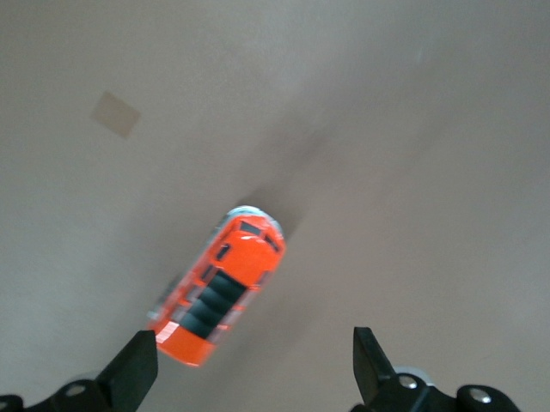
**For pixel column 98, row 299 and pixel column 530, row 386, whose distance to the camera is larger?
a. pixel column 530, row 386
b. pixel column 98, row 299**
a.

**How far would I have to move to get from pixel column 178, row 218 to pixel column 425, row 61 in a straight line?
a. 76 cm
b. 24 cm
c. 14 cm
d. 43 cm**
b.

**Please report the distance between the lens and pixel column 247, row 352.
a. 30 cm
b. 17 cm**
a.

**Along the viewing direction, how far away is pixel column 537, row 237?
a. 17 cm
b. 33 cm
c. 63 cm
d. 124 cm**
b.

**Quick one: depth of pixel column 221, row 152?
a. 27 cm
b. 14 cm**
a.

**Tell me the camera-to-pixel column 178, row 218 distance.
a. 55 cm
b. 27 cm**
b.

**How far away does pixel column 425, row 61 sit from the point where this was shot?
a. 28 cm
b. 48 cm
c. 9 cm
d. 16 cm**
a.

